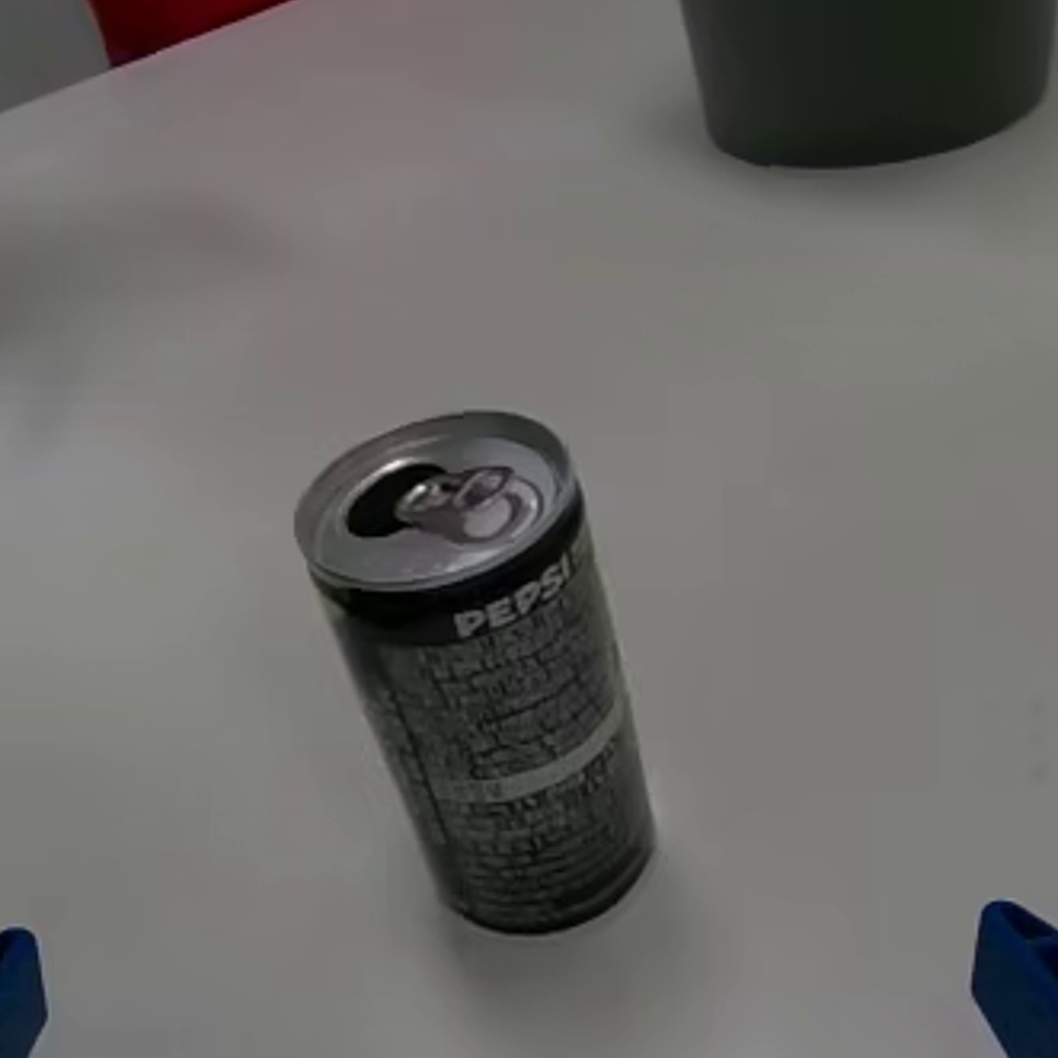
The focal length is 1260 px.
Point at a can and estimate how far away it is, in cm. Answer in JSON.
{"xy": [468, 599], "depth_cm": 21.1}
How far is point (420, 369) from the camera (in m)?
0.484
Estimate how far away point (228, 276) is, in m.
0.597
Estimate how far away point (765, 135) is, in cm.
55.1
